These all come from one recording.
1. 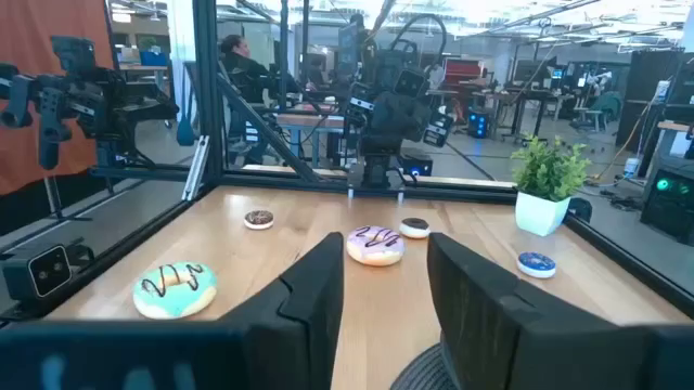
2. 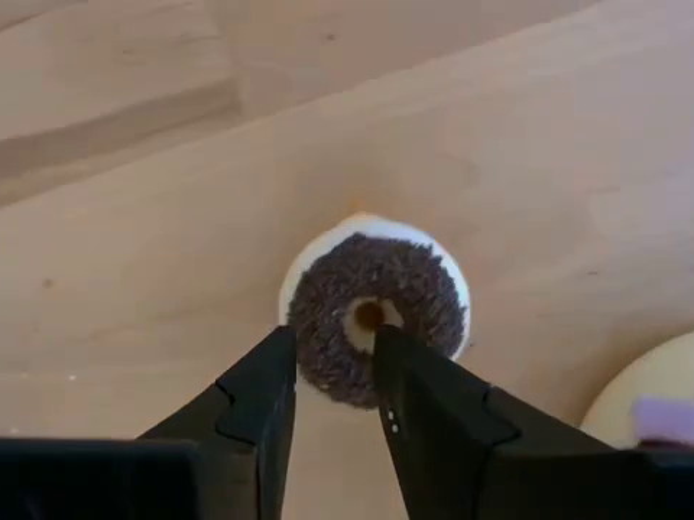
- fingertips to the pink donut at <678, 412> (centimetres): 11.2
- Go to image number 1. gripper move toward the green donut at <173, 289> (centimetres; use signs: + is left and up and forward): [18.8, -16.1, 20.6]
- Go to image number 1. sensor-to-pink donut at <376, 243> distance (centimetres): 49.2
